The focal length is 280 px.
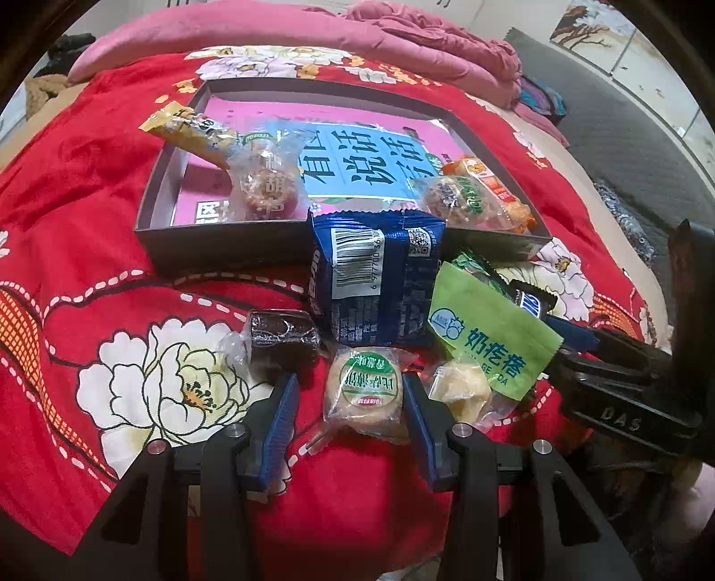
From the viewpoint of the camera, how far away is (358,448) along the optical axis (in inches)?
4.38

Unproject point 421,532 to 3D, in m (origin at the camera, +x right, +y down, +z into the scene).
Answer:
(0.033, 0.107, 0.095)

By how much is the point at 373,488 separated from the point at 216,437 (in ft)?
0.24

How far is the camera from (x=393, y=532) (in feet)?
0.31

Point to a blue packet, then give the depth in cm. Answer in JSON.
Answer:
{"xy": [376, 286], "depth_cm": 11.8}

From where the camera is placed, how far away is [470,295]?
0.452 ft

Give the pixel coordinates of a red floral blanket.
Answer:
(90, 224)

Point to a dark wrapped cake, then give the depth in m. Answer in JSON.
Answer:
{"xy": [282, 340], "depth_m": 0.101}

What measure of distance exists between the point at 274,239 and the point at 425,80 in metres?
0.54

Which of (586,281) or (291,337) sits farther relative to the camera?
(586,281)

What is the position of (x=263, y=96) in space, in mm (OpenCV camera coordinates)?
(-94, -223, 219)

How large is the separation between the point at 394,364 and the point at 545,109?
1.66 metres

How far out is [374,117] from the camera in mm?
259

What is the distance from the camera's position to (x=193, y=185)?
0.15 metres

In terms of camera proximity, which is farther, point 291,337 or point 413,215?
point 413,215

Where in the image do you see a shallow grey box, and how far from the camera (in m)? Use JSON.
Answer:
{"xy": [215, 244], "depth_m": 0.115}

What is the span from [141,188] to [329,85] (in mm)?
225

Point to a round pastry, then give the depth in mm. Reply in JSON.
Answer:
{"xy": [364, 393], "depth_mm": 102}

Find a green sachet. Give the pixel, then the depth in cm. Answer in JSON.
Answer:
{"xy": [492, 335], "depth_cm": 13.7}

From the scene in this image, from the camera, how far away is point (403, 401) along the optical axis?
10.1 cm

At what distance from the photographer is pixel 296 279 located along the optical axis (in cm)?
14.0

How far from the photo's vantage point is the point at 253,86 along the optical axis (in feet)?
0.68

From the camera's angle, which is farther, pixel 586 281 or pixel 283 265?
pixel 586 281
